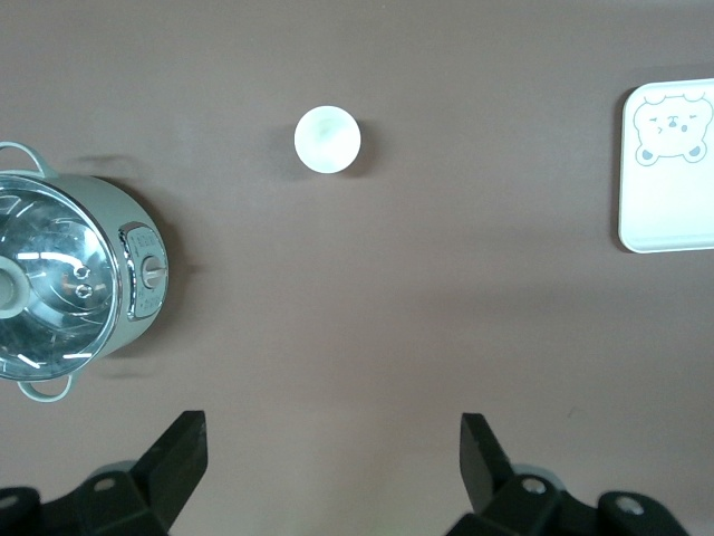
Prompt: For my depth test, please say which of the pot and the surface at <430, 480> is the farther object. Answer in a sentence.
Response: The surface at <430, 480>, it's more distant.

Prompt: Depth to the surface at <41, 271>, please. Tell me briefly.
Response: Depth: 53.8 centimeters.

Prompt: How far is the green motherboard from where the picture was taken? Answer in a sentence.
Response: No green motherboard in view, so I can't say.

